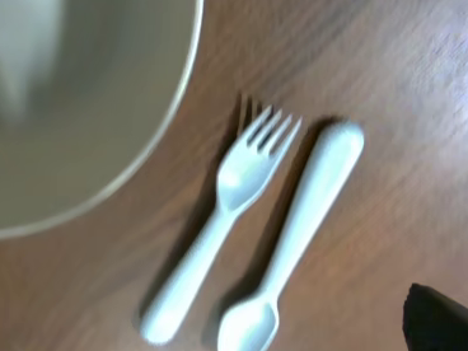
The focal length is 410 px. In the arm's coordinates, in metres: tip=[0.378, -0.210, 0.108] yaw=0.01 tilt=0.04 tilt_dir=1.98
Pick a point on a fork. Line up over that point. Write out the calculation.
Fork: at (252, 160)
Spot straight below the gripper: (189, 139)
Gap right in the picture ~ 0.031 m
Gap up in the picture ~ -0.008 m
Picture right, in the arm's axes = (cos(yaw), sin(yaw)) = (cos(0.01), sin(0.01)) = (1.000, 0.010)
Picture up, in the arm's axes = (-sin(yaw), cos(yaw)) = (-0.010, 1.000)
Move = gap right * picture right + gap up * picture up = 0.031 * (1.000, 0.010) + (-0.008) * (-0.010, 1.000) = (0.031, -0.008) m
New position = tip + move = (0.378, -0.210) + (0.031, -0.008) = (0.409, -0.218) m
Length of the move = sqrt(0.031**2 + (-0.008)**2) = 0.032 m
Lined up before the move (within 0.02 m)? 0.032 >= 0.02, so no
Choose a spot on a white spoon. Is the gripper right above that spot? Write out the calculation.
White spoon: at (248, 326)
Spot straight below the gripper: (189, 139)
Gap right in the picture ~ 0.035 m
Gap up in the picture ~ -0.113 m
Picture right, in the arm's axes = (cos(yaw), sin(yaw)) = (cos(0.01), sin(0.01)) = (1.000, 0.010)
Picture up, in the arm's axes = (-sin(yaw), cos(yaw)) = (-0.010, 1.000)
Move = gap right * picture right + gap up * picture up = 0.035 * (1.000, 0.010) + (-0.113) * (-0.010, 1.000) = (0.036, -0.113) m
New position = tip + move = (0.378, -0.210) + (0.036, -0.113) = (0.414, -0.323) m
Length of the move = sqrt(0.036**2 + (-0.113)**2) = 0.119 m
Lined up (within 0.02 m)? 0.119 >= 0.02, so no
